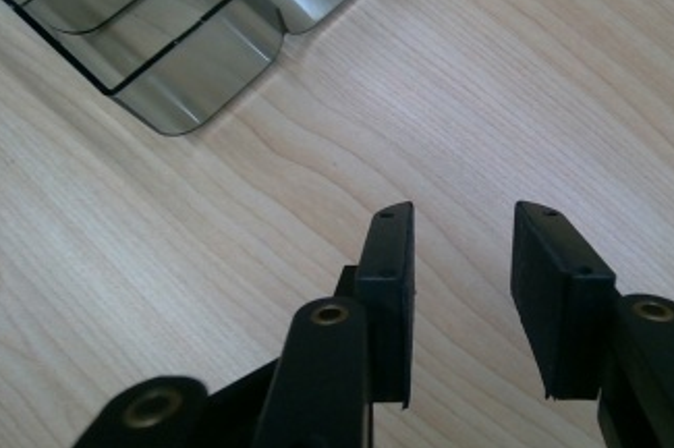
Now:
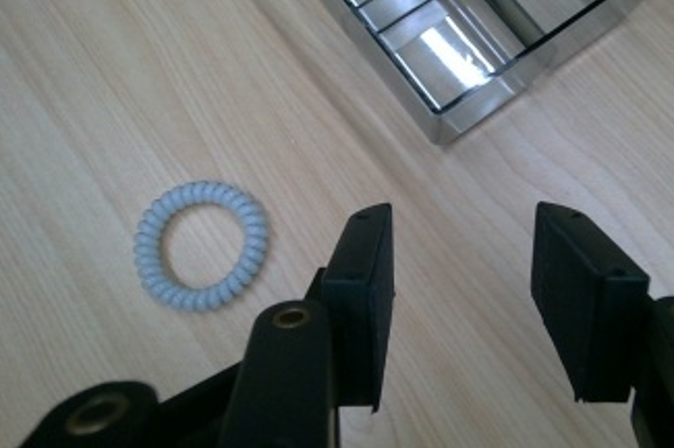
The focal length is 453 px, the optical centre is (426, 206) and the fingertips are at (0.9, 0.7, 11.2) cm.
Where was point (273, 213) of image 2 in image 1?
out of view
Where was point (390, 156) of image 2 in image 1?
[131, 159]
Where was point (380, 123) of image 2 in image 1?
[116, 124]
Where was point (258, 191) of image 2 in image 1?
out of view
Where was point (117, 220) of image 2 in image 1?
out of view
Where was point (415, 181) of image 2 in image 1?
[163, 181]
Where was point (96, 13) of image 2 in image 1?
out of view
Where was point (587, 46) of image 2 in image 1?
[341, 6]
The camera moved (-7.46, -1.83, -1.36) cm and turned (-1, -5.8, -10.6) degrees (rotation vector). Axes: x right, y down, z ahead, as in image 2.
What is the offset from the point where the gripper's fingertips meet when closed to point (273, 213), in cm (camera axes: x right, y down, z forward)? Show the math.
Same point in image 1: out of view, so can't triangulate
Depth by eye ≈ 18.8 cm
Right of the camera = (x − centre x) × depth / focal length = (273 − 426) × 18.8 / 453 = -6.3 cm
Down from the camera = (y − centre y) × depth / focal length = (213 − 206) × 18.8 / 453 = 0.3 cm
From the fingertips = (right, down, depth) − fingertips = (-6.3, 0.3, 18.8) − (0.9, 0.7, 11.2) = (-7.2, -0.4, 7.6) cm
Between the fingers? no
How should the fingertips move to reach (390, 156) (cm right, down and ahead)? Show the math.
Same point in image 1: (131, 159)
Lens distortion: small
With the camera's turn undone = (131, 159) rotated by (1, 5.8, 10.6) degrees = (205, 107)
Disparity in x = 205 − 390 = -185 px
Pixels from centre = 205 − 426 = -221 px
Depth = (focal length × move right − pixels from centre × move ahead) / disparity = (453 × (-7.46) − (-221) × (-1.36)) / (-185) = (-3379.38 − 300.56) / (-185) = -3679.94 / (-185) = 19.9 cm
Right of the camera = (x − centre x) × depth / focal length = (390 − 426) × 19.9 / 453 = -1.6 cm
Down from the camera = (y − centre y) × depth / focal length = (156 − 206) × 19.9 / 453 = -2.2 cm
From the fingertips = (right, down, depth) − fingertips = (-1.6, -2.2, 19.9) − (0.9, 0.7, 11.2) = (-2.5, -2.9, 8.7) cm
Between the fingers? no
